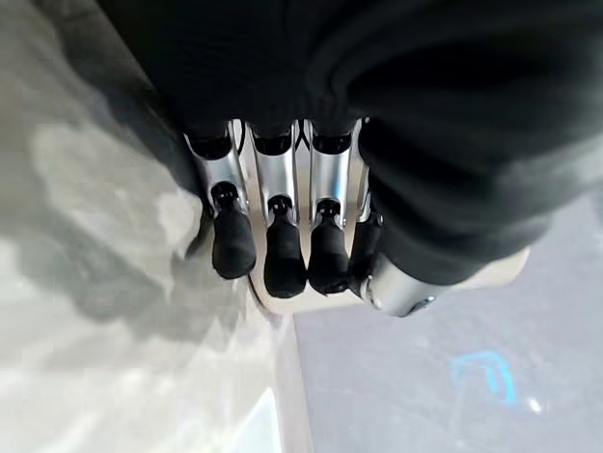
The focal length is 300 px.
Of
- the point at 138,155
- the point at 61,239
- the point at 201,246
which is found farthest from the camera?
the point at 201,246

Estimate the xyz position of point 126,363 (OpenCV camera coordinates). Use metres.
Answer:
(-0.046, 0.036, 0.078)

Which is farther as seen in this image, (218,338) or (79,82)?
(218,338)

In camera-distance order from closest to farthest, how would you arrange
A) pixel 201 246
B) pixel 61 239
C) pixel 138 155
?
1. pixel 61 239
2. pixel 138 155
3. pixel 201 246

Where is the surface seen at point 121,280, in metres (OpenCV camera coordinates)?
(-0.047, 0.014, 0.079)

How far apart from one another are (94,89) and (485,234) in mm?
95

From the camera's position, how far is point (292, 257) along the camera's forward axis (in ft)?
0.434

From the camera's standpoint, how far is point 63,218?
0.211 feet

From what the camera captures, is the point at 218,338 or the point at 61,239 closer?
the point at 61,239

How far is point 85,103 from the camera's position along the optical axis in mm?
73

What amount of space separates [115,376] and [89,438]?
14mm

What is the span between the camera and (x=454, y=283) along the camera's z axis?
0.274ft

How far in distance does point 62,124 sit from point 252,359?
0.139 m

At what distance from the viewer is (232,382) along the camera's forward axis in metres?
0.138

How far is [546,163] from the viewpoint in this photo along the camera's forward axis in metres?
0.048

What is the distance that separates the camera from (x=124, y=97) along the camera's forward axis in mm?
87

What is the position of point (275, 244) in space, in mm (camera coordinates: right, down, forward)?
(-12, 9, 137)

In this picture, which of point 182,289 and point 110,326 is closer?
point 110,326

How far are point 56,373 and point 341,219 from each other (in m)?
0.119

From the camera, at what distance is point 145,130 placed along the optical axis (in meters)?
0.095

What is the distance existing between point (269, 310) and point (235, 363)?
66 millimetres

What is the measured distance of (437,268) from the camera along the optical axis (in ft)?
0.252
